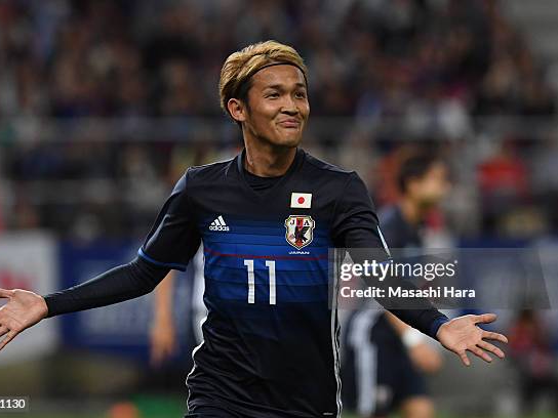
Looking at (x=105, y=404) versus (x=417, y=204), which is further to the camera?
(x=105, y=404)

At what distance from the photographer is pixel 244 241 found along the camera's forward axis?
415 inches

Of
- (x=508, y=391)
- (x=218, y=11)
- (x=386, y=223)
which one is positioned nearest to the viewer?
(x=386, y=223)

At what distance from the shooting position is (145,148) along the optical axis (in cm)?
3011

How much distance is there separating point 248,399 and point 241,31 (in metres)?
26.5

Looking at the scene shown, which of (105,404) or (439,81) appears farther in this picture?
(439,81)

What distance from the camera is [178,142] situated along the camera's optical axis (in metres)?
30.3

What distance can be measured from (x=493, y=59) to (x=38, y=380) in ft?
32.1

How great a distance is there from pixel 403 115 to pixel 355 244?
2230cm

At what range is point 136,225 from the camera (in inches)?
1145

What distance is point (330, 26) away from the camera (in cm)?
3841

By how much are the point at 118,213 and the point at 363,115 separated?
514 centimetres

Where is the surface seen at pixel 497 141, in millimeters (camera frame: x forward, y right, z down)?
(30397, 2463, -756)

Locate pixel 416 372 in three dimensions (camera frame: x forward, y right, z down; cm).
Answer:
(1789, 91, 108)

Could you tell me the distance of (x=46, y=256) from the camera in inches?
1109

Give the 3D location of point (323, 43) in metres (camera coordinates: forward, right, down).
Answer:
(36.06, 0.60, -2.21)

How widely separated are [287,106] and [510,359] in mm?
17145

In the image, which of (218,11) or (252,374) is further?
(218,11)

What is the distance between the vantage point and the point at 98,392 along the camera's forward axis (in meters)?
28.3

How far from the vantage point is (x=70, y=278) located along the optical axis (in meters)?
28.0

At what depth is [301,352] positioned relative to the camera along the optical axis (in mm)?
10485

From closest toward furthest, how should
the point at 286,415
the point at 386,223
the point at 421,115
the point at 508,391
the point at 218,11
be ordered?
the point at 286,415 → the point at 386,223 → the point at 508,391 → the point at 421,115 → the point at 218,11

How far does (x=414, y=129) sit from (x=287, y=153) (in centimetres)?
2032
